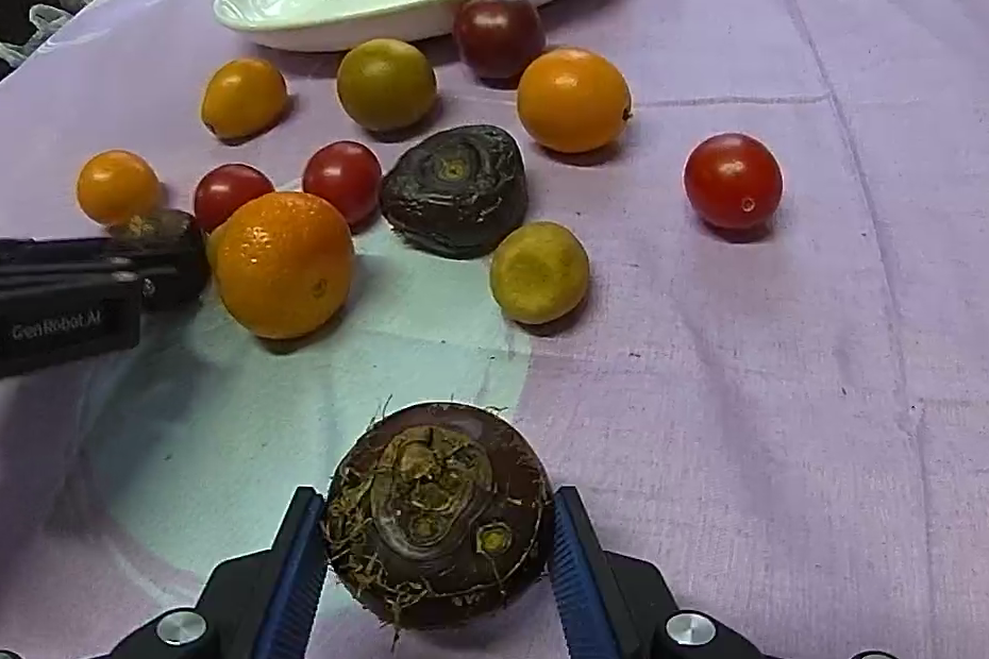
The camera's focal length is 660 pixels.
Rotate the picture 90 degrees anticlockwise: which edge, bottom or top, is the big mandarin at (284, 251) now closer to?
Bottom.
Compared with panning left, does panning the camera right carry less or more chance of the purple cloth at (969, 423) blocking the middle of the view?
More.
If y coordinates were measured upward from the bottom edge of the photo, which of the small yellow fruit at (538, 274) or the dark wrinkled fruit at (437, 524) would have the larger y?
The small yellow fruit.
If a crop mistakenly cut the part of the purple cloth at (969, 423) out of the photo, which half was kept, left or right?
Left.
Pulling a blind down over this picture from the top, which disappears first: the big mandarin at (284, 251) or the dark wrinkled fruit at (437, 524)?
The big mandarin.
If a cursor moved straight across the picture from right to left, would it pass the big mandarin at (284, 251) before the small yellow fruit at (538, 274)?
No.
